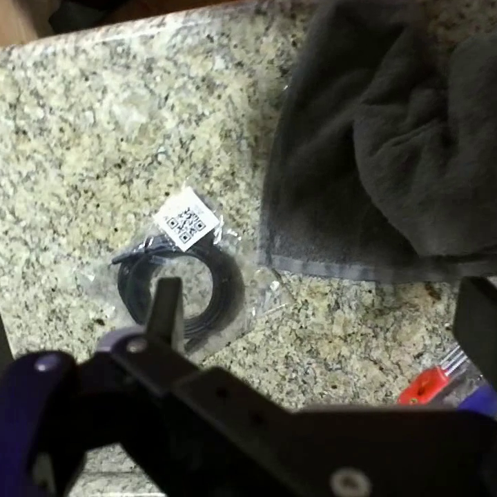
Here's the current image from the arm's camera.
> How far do you reckon the speckled stone counter at column 74, row 159 is from the white label at column 186, row 220? Measure in centimetres. Number only.
14
> which one closer to camera, the white label at column 186, row 220 or the grey towel at column 405, row 152?
grey towel
> Find the depth of the speckled stone counter at column 74, row 159. Measure in centimetres. Number only.
55
> Check whether the width of the white label at column 186, row 220 is under 8.8 cm.
yes
